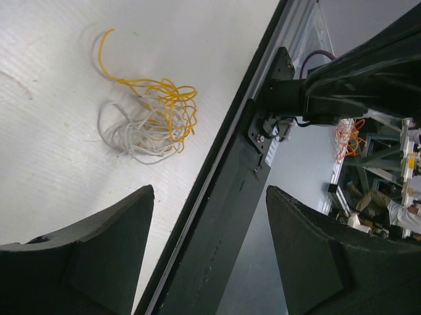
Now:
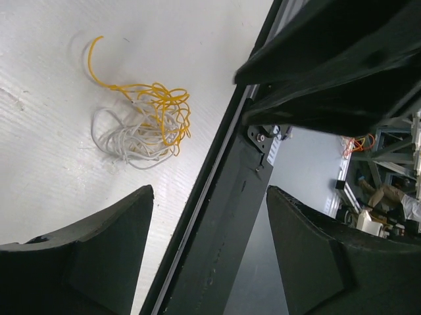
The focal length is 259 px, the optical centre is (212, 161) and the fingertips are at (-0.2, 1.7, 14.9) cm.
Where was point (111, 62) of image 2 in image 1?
[121, 56]
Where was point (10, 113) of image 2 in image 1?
[18, 101]
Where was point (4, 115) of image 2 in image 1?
[13, 103]
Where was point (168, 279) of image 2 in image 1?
[164, 275]
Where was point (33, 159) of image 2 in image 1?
[39, 149]
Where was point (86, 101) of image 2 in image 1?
[94, 93]
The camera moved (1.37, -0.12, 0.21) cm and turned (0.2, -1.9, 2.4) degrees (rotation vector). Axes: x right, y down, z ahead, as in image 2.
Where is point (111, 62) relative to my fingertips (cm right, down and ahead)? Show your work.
In image 1: (121, 56)
Lens distortion: small
Corrected for the turn = (121, 56) rotated by (-0.2, 1.9, -2.4) degrees = (126, 62)
Parallax in x = 126 - 111 = 15 px
Pixels from centre = 126 - 212 = -86 px
Depth = (focal length * move right - pixels from centre * move ahead) / parallax = (259 * 1.37 - (-86) * 0.21) / 15 = (354.83 - (-18.06)) / 15 = 372.89 / 15 = 24.9 cm
Right of the camera = (x - centre x) * depth / focal length = (111 - 212) * 24.9 / 259 = -9.7 cm
Down from the camera = (y - centre y) * depth / focal length = (62 - 161) * 24.9 / 259 = -9.5 cm
From the fingertips = (right, down, depth) - fingertips = (-9.7, -9.5, 24.9) - (-0.2, 1.7, 14.9) = (-9.5, -11.2, 10.0) cm
Between the fingers? no
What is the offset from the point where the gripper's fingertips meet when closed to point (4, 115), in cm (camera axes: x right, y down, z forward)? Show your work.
In image 1: (13, 103)
Lens distortion: small
Corrected for the turn = (13, 103) rotated by (-0.2, 1.9, -2.4) degrees = (24, 113)
Parallax in x = 24 - 4 = 20 px
Pixels from centre = 24 - 212 = -188 px
Depth = (focal length * move right - pixels from centre * move ahead) / parallax = (259 * 1.37 - (-188) * 0.21) / 20 = (354.83 - (-39.48)) / 20 = 394.31 / 20 = 19.7 cm
Right of the camera ≈ -16.1 cm
Down from the camera ≈ -3.6 cm
From the fingertips = (right, down, depth) - fingertips = (-16.1, -3.6, 19.7) - (-0.2, 1.7, 14.9) = (-15.9, -5.3, 4.8) cm
Between the fingers? no
